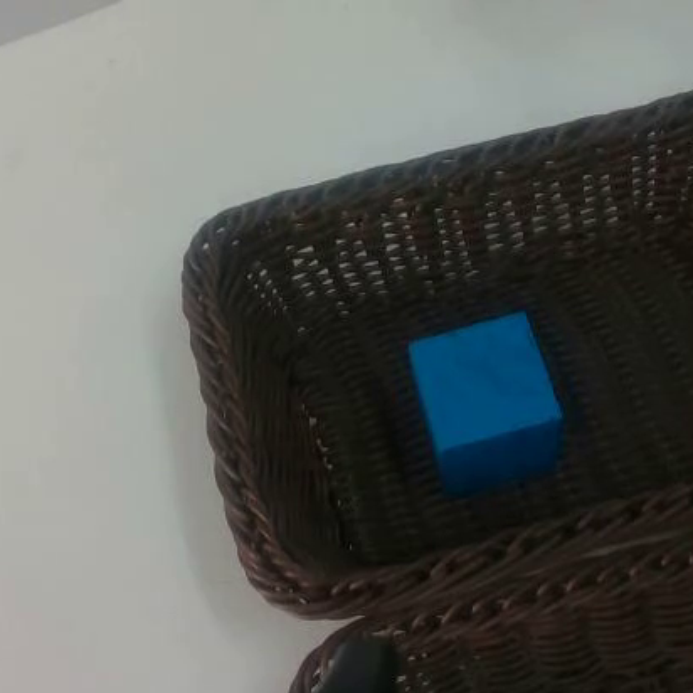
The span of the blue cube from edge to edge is 5.1 centimeters.
